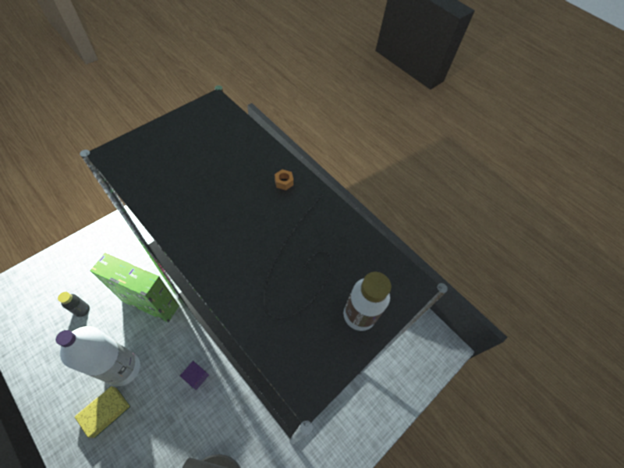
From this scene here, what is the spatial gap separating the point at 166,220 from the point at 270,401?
38.8 centimetres

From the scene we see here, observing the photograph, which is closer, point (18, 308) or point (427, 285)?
point (427, 285)

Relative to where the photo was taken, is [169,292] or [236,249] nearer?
[236,249]

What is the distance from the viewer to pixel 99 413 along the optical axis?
898 millimetres

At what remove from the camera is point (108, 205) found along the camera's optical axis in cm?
210.6

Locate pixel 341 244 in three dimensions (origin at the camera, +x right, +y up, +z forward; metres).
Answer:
(0.041, -0.015, 0.522)

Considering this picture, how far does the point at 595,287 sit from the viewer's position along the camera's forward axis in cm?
206.6

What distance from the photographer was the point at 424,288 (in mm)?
497

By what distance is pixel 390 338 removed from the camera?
460 millimetres

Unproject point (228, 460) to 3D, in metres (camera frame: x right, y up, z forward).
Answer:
(-0.194, -0.530, 0.870)

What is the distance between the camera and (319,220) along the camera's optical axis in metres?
0.540

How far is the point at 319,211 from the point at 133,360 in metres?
0.712

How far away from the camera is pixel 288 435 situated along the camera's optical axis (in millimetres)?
922

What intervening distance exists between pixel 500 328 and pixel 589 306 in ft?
1.798

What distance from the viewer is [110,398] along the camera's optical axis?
916 mm

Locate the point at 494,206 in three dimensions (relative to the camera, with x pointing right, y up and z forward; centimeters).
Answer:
(112.7, 17.1, 230.2)

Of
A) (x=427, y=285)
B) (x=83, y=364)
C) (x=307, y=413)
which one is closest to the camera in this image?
(x=307, y=413)

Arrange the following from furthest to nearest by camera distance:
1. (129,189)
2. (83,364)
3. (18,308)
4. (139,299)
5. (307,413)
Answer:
(18,308)
(139,299)
(83,364)
(129,189)
(307,413)

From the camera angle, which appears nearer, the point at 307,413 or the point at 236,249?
the point at 307,413

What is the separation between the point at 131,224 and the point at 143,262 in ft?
1.465

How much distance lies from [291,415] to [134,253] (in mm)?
753

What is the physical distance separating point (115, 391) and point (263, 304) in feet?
2.282

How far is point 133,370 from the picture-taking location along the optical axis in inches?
37.56
